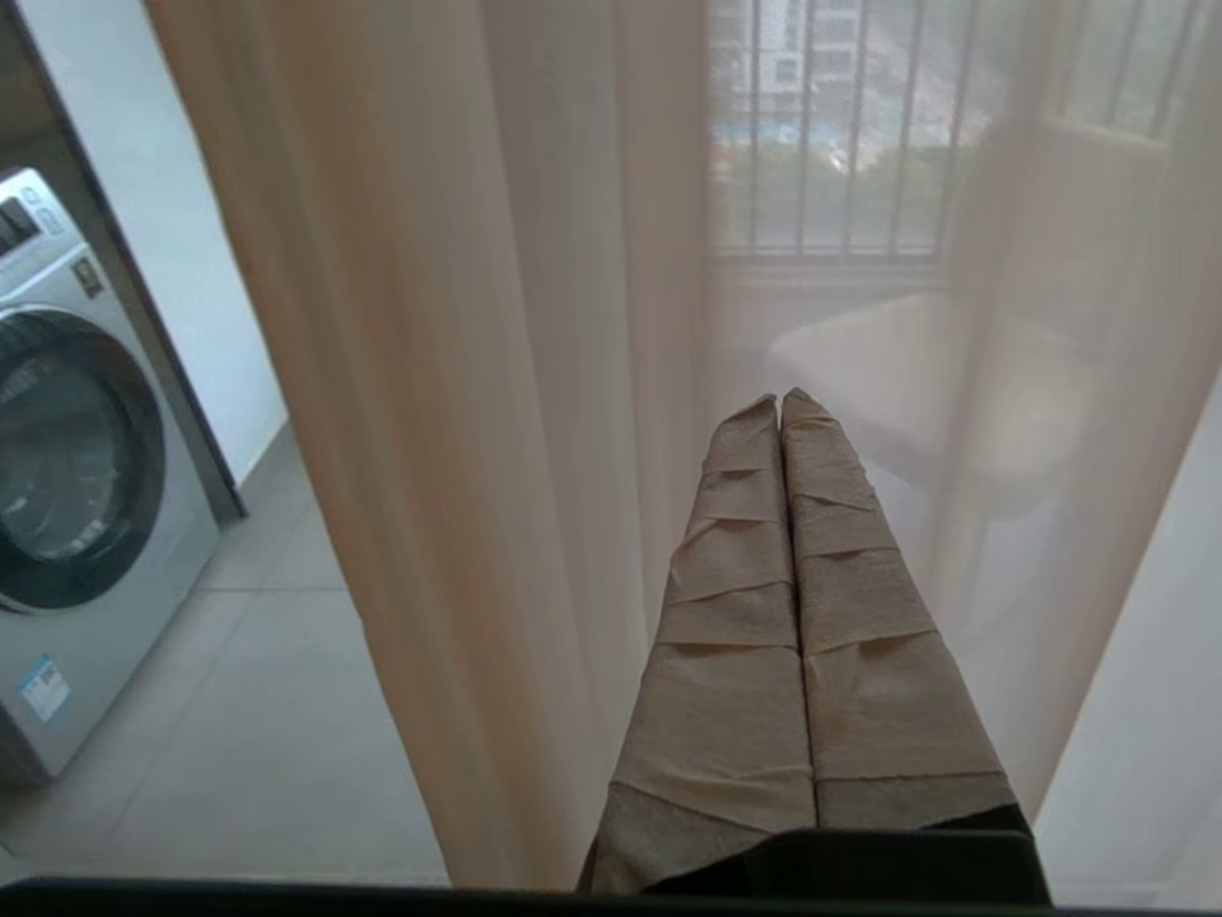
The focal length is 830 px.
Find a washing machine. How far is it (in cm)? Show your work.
Position in the image: (52, 524)
Endpoints: (55, 196), (55, 774)
Apparent size = 774 - 196 = 578 px
Physical size ≈ 88.8 cm
Distance from the camera = focal length × physical size / apparent size = 830 × 88.8 / 578 = 127.5 cm
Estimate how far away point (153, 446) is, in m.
1.43
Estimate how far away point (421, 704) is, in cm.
41.1
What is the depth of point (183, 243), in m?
1.57
